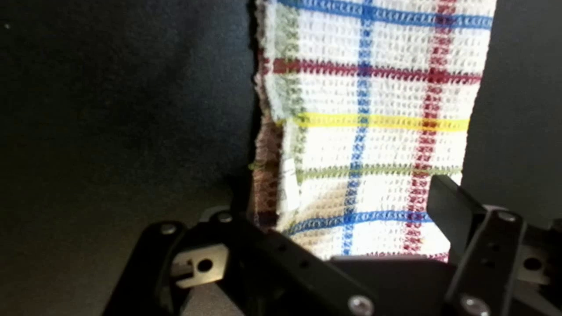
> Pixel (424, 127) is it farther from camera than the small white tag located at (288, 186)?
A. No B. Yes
B
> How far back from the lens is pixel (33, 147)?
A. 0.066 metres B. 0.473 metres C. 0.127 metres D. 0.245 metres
C
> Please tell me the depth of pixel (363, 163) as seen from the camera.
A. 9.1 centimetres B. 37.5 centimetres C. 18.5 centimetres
C
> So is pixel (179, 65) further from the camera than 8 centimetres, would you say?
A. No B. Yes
B
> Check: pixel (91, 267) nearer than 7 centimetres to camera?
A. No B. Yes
A
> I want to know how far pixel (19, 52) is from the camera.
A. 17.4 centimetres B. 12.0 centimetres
B
